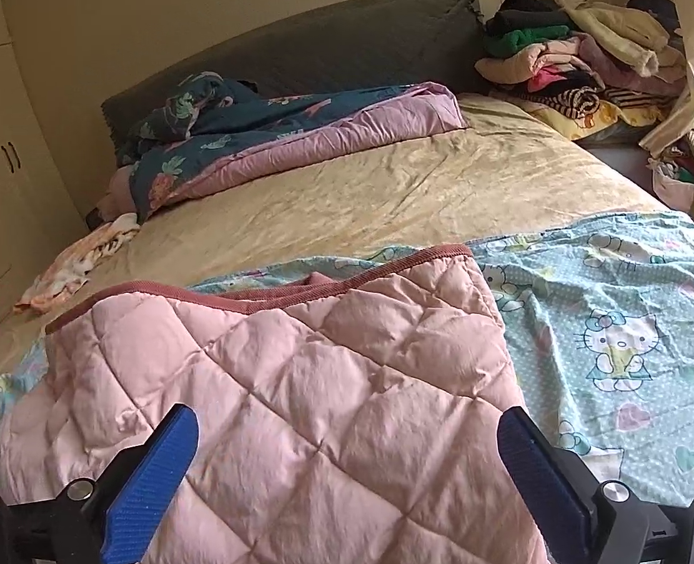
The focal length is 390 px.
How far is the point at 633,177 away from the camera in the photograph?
3.737 feet

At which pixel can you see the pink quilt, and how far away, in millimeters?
(288, 426), 226 millimeters

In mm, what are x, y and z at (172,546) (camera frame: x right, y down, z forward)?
(-103, 152, 166)

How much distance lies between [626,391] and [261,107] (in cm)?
145.3

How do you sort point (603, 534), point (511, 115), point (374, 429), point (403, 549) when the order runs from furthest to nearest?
point (511, 115), point (374, 429), point (403, 549), point (603, 534)

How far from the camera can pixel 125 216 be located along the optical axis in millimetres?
1197

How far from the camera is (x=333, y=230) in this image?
70.9 centimetres

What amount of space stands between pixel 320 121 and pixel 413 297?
1078mm

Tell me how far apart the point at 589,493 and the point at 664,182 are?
4.804 ft

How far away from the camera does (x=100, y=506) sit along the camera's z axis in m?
0.060

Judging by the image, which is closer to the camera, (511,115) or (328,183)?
(328,183)

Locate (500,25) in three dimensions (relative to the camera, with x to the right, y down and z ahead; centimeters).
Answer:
(64.9, -111.0, 127.6)

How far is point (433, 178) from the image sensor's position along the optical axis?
787mm

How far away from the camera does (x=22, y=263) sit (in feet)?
6.062

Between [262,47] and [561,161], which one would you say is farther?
[262,47]

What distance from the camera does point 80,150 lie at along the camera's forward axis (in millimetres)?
2127

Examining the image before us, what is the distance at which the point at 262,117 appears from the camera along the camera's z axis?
130.5cm

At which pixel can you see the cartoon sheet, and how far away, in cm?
(663, 345), 28.7 cm

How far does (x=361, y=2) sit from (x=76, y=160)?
2168 mm
